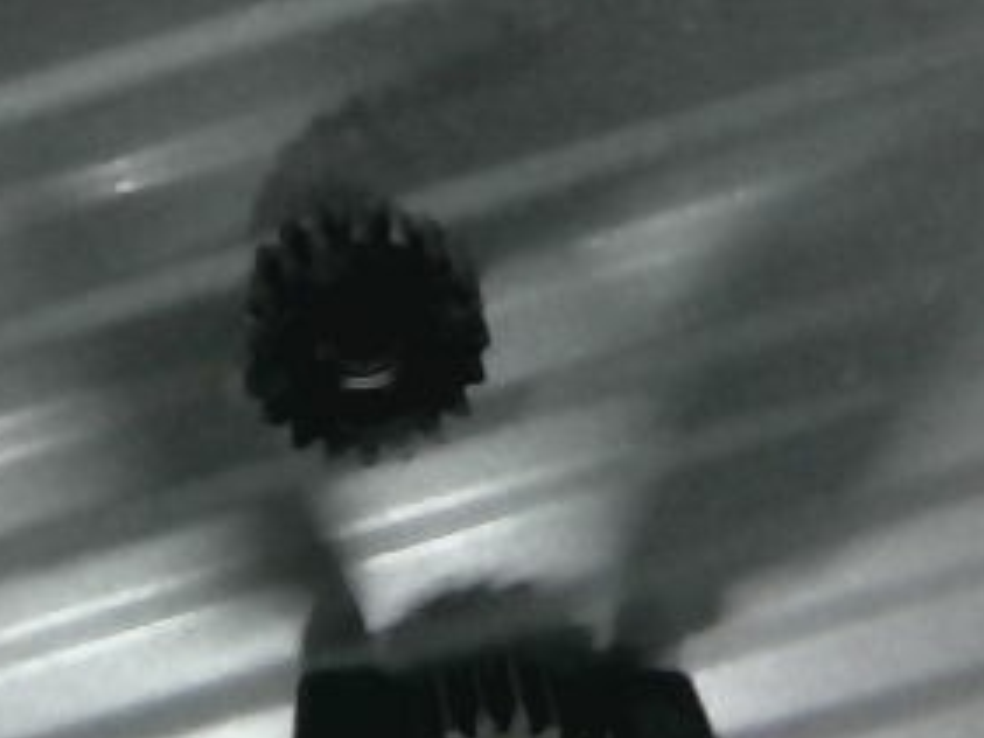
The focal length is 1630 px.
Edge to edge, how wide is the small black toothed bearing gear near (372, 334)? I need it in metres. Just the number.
0.021
